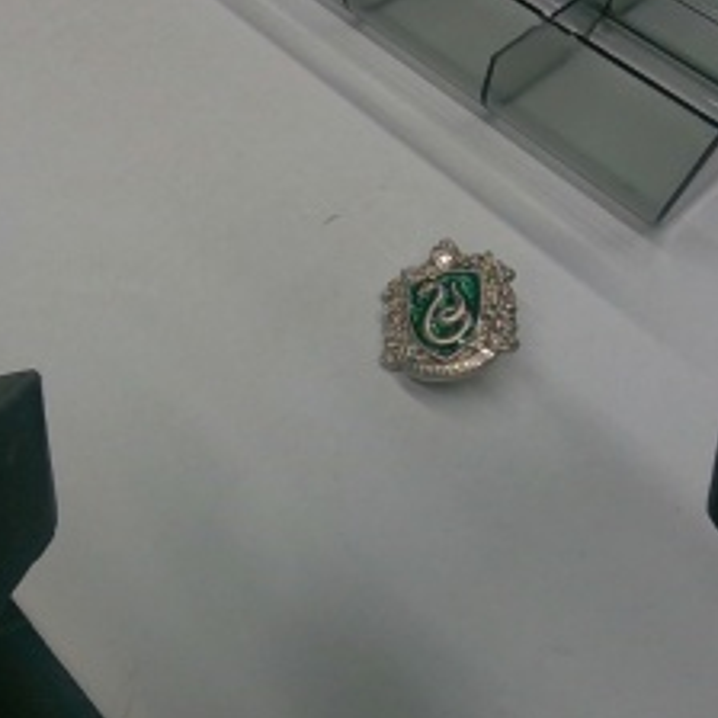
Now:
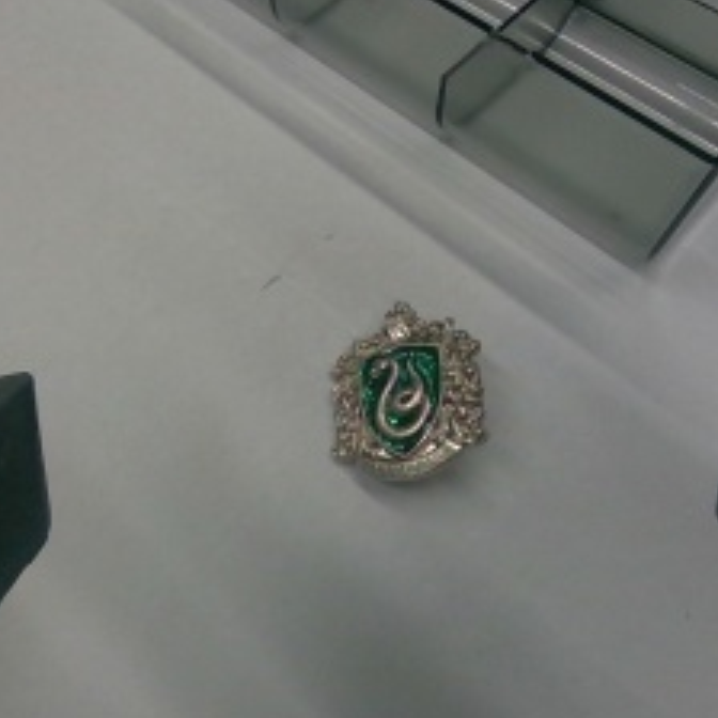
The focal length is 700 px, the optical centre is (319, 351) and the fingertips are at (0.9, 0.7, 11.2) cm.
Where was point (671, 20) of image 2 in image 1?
[685, 34]
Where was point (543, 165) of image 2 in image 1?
[571, 138]
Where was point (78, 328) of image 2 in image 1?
[157, 244]
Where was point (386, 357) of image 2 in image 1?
[432, 280]
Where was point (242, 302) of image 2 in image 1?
[304, 234]
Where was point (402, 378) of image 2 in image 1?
[446, 297]
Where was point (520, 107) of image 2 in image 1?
[555, 91]
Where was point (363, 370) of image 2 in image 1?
[412, 291]
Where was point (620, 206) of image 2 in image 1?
[632, 178]
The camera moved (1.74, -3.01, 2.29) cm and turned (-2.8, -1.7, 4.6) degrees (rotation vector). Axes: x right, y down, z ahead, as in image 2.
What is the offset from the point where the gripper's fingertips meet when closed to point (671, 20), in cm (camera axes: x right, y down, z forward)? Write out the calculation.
In image 1: (685, 34)
Lens distortion: small
With the camera's turn undone = (685, 34) rotated by (2.8, 1.7, -4.6) degrees = (692, -44)
Disparity in y = -44 - 20 = -64 px
Pixels from centre = -44 - 351 = -395 px
Depth = (focal length · move down - pixels from centre · move ahead) / disparity = (700 · (-3.01) - (-395) · 2.29) / (-64) = (-2107 - (-904.55)) / (-64) = -1202.45 / (-64) = 18.8 cm
Right of the camera ≈ 9.6 cm
Down from the camera ≈ -9.0 cm
From the fingertips = (right, down, depth) - fingertips = (9.6, -9.0, 18.8) - (0.9, 0.7, 11.2) = (8.7, -9.7, 7.6) cm
Between the fingers? no
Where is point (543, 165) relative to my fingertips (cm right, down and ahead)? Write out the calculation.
In image 1: (571, 138)
Lens distortion: small
With the camera's turn undone = (571, 138) rotated by (2.8, 1.7, -4.6) degrees = (579, 76)
Disparity in y = 76 - 165 = -89 px
Pixels from centre = 76 - 351 = -275 px
Depth = (focal length · move down - pixels from centre · move ahead) / disparity = (700 · (-3.01) - (-275) · 2.29) / (-89) = (-2107 - (-629.75)) / (-89) = -1477.25 / (-89) = 16.6 cm
Right of the camera = (x - centre x) · depth / focal length = (543 - 319) · 16.6 / 700 = 5.3 cm
Down from the camera = (y - centre y) · depth / focal length = (165 - 351) · 16.6 / 700 = -4.4 cm
From the fingertips = (right, down, depth) - fingertips = (5.3, -4.4, 16.6) - (0.9, 0.7, 11.2) = (4.4, -5.1, 5.4) cm
Between the fingers? no
